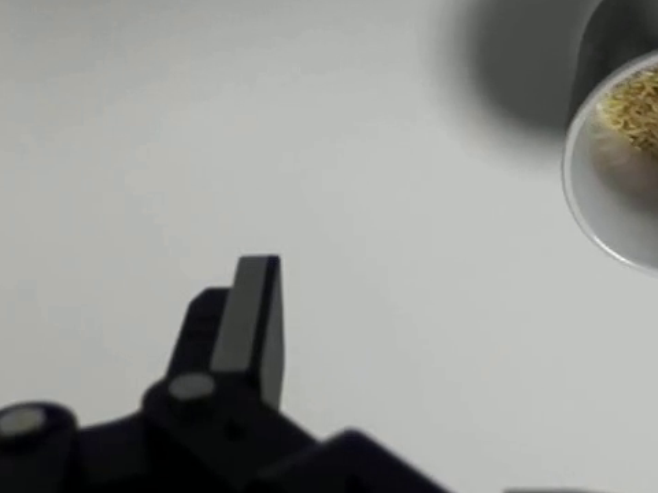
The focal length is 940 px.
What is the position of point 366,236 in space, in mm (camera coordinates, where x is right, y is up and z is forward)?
(19, 6, 478)

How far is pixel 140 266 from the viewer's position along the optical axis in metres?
0.532

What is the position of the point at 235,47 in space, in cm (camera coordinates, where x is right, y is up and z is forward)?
(-4.4, 9.5, 44.0)

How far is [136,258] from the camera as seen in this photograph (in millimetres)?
529

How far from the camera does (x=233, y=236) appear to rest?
502mm

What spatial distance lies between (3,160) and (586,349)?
32.7 cm

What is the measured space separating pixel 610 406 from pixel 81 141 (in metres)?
0.311

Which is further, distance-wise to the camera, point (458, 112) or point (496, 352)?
point (496, 352)

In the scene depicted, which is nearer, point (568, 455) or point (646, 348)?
point (646, 348)

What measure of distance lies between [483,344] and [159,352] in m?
0.194

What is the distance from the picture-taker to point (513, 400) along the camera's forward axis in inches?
20.08

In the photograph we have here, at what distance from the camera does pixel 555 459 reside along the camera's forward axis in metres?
0.524

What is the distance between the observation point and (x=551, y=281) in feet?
1.521

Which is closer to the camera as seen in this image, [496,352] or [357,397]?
[496,352]

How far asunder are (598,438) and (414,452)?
0.105 m

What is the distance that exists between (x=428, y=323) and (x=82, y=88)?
8.52 inches

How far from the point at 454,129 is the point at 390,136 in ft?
0.103

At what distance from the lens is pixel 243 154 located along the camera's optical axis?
1.551 feet

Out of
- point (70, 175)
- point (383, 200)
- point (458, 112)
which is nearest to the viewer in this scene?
point (458, 112)

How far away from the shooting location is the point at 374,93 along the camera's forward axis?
1.424ft

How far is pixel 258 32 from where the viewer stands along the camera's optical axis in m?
0.433

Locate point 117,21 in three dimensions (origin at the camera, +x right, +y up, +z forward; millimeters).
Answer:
(-102, 110, 451)

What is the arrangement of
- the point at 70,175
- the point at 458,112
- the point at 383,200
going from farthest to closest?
1. the point at 70,175
2. the point at 383,200
3. the point at 458,112
